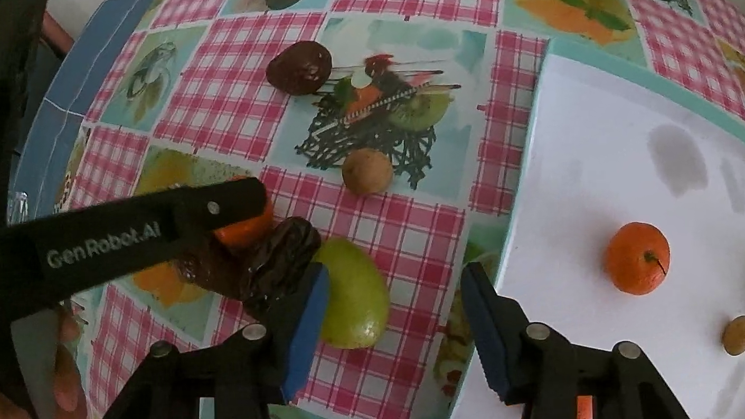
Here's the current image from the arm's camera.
Teleop here, how wide is the small brown fruit seen at x=367, y=170 so I can set the jaws? (Unit: centimeters) Tell me briefly. Around 2.6cm, I'd say.
Of the white tray seen at x=658, y=163 and the green fruit seen at x=354, y=295, which has the smaller depth? Answer in a sentence. The green fruit is the nearer one.
What is the Euclidean distance between the white tray seen at x=658, y=163 and the green fruit seen at x=354, y=295? (Unit: centimeters) Tell me briefly. Close to 19.2cm.
Find the distance between the small brown fruit seen at x=367, y=170 and the camera. (Unit: centimeters) Answer in a sentence. It's 15.7cm away.
